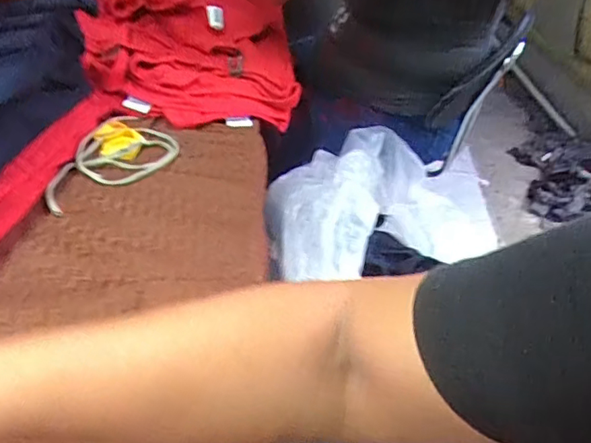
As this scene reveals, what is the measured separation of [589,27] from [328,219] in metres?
1.882

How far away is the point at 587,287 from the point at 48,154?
0.594 m

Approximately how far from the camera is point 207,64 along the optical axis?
2.768 ft

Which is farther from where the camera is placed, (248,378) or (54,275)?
(54,275)

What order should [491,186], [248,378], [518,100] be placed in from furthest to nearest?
[518,100] → [491,186] → [248,378]

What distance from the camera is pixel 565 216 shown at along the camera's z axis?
5.786ft

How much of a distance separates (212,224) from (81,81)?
291 mm

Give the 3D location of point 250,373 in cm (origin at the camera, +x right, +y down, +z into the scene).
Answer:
(-2.2, 7.6, 26.6)

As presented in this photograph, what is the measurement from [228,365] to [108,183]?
42.1 centimetres

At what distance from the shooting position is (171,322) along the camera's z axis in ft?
0.903

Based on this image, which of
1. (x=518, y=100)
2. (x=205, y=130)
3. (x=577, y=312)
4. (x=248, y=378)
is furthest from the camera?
(x=518, y=100)

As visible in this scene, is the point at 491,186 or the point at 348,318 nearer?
the point at 348,318

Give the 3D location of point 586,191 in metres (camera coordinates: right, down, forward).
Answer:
(0.957, -0.098, 1.752)

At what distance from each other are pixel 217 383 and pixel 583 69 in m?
2.290

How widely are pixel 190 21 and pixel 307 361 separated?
2.523 feet

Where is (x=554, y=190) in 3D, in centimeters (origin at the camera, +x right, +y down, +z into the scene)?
(87.9, -10.6, 180.6)

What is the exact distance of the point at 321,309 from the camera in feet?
0.940

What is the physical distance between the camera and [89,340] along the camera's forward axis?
0.256 metres

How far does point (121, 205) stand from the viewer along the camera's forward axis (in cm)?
59.0

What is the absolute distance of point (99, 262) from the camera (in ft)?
1.696

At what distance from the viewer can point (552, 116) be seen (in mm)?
2283

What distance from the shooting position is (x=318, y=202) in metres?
0.594

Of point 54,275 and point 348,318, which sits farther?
point 54,275
